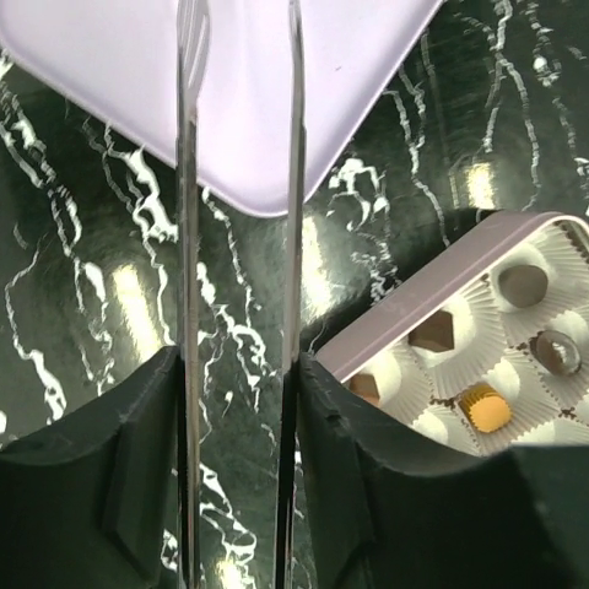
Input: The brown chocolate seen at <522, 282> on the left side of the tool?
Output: No.
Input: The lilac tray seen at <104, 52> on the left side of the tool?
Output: Yes.
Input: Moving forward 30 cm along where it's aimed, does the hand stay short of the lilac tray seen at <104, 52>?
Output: No.
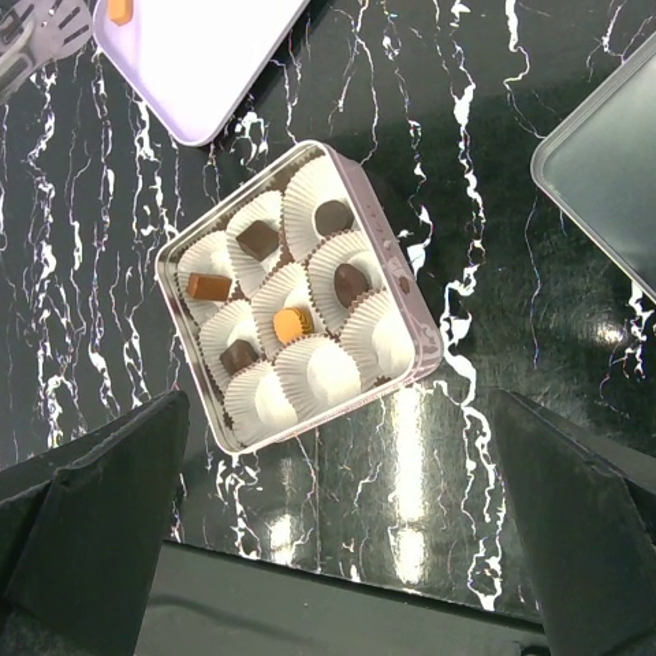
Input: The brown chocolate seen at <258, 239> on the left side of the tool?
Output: Yes.
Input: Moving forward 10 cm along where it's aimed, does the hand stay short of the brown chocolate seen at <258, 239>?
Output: Yes.
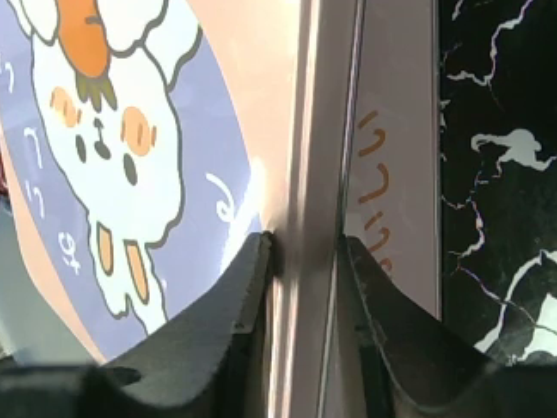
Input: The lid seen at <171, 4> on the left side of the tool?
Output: Yes.
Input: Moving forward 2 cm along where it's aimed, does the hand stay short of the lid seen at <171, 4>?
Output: Yes.
